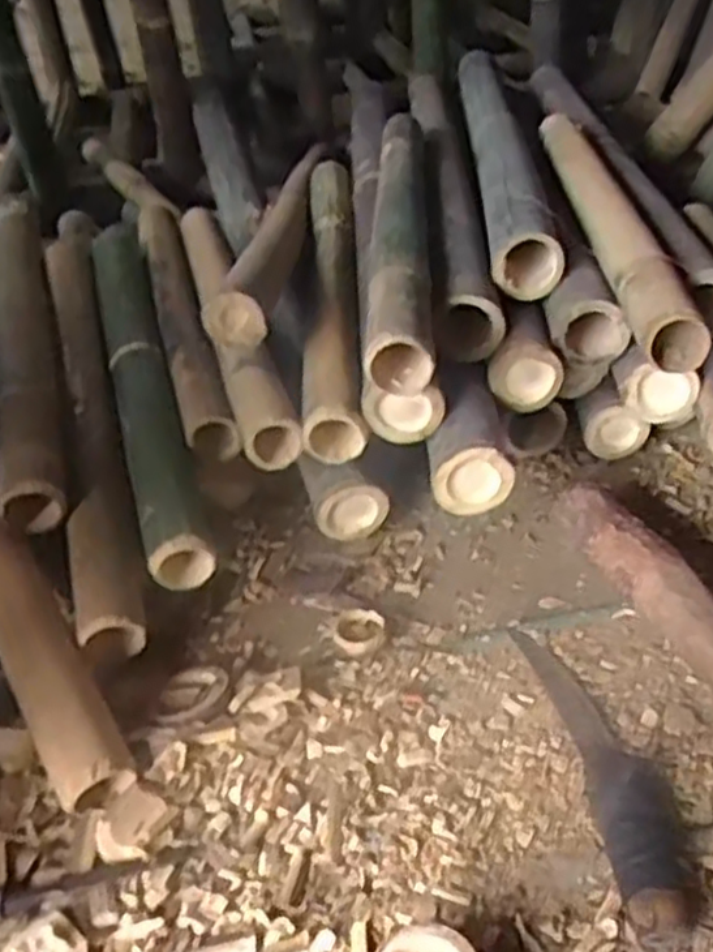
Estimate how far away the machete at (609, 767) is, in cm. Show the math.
Edges: (524, 631), (655, 943)
Physical size ≈ 26.3 cm
Apparent size = sqrt((655 - 524)^2 + (943 - 631)^2) = 338 px
Focal length ≈ 900 px
Depth = focal length * physical size / apparent size = 900 * 26.3 / 338 = 70.0 cm
